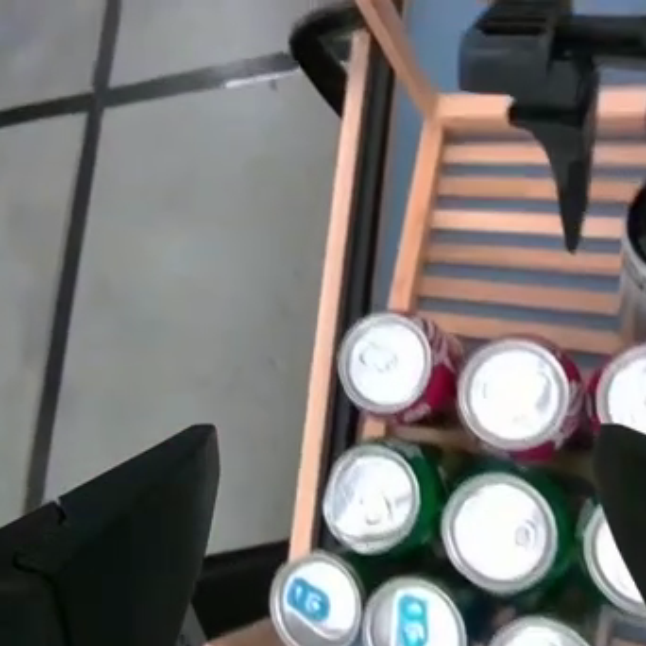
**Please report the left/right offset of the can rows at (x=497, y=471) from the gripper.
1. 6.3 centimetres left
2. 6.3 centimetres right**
2

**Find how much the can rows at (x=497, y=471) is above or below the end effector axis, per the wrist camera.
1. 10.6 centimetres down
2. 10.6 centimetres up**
1

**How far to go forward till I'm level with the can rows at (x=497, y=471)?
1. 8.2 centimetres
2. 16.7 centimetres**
2

